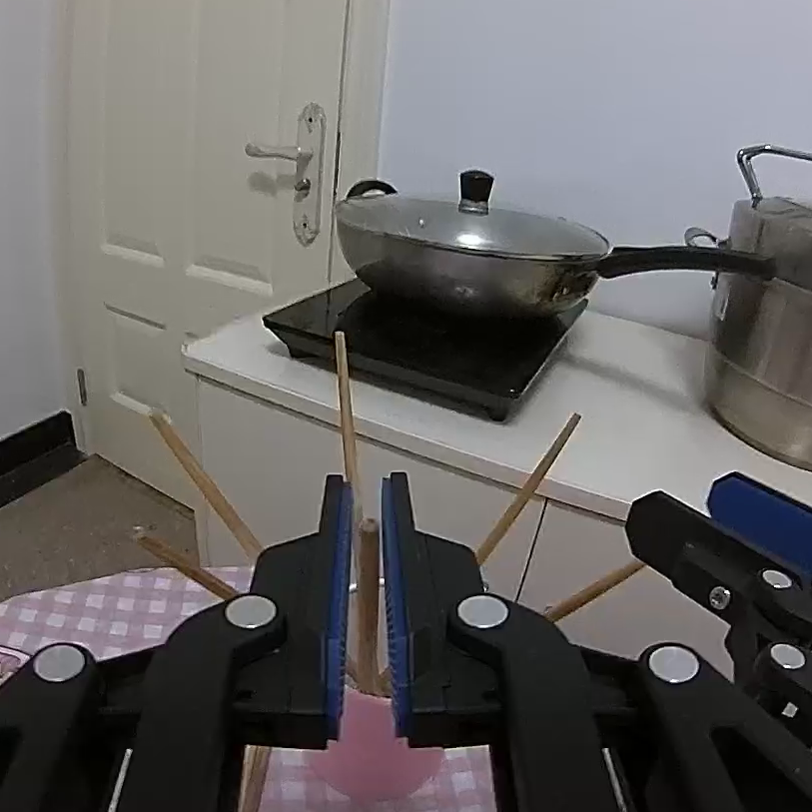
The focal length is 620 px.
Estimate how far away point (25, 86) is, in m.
1.33
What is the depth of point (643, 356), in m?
0.74
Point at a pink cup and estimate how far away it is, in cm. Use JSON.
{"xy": [369, 764], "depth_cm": 25.4}
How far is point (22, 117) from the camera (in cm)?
135.2
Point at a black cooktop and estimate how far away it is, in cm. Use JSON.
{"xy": [462, 364], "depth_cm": 58.3}
